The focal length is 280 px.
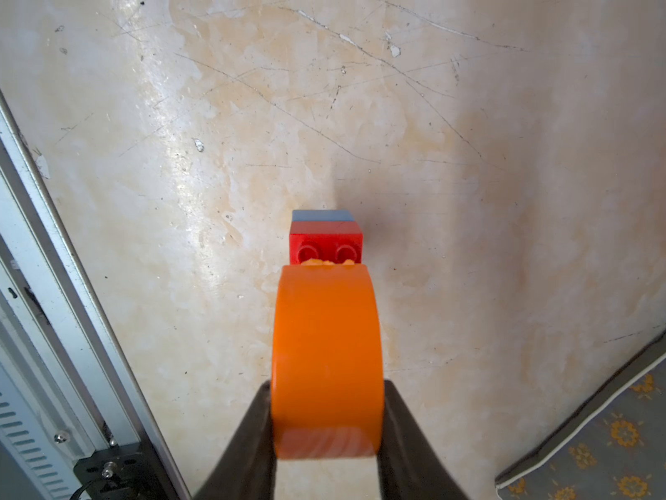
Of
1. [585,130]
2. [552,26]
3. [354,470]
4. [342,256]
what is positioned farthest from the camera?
[354,470]

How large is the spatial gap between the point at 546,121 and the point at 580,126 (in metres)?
0.029

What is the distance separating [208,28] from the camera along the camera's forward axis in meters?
0.166

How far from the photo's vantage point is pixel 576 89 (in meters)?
0.209

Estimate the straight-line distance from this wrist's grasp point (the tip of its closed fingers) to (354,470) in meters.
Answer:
0.297

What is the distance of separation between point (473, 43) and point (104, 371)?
37.3cm

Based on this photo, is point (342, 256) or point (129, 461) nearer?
point (342, 256)

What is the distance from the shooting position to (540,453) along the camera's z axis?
342 millimetres

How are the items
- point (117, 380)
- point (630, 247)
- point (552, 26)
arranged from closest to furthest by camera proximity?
point (552, 26)
point (117, 380)
point (630, 247)

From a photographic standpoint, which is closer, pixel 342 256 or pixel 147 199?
pixel 342 256

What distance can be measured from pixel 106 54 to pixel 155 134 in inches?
1.85

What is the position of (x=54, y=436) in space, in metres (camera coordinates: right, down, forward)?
(-0.257, 0.159, 0.251)

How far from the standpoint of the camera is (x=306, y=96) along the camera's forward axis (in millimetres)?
185

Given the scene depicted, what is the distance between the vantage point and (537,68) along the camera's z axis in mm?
200

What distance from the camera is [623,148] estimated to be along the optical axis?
23.0cm

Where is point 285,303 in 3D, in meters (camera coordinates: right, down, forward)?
(-0.016, 0.017, 0.094)

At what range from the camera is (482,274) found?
0.833 ft

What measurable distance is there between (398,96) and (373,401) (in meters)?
0.180

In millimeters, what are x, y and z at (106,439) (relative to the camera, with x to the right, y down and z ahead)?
(-220, 171, 265)

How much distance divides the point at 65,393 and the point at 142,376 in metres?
0.068

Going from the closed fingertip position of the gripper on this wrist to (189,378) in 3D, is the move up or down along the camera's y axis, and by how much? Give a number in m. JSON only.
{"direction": "down", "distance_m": 0.060}

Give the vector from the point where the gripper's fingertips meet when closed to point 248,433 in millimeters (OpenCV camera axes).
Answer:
(-19, -6, -25)

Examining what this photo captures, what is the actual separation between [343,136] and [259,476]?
182 millimetres

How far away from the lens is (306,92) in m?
0.185

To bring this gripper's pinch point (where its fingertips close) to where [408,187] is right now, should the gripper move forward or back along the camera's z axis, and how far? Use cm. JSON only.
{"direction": "forward", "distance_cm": 12.1}

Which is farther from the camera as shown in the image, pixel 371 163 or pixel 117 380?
pixel 117 380

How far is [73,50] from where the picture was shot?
16.0cm
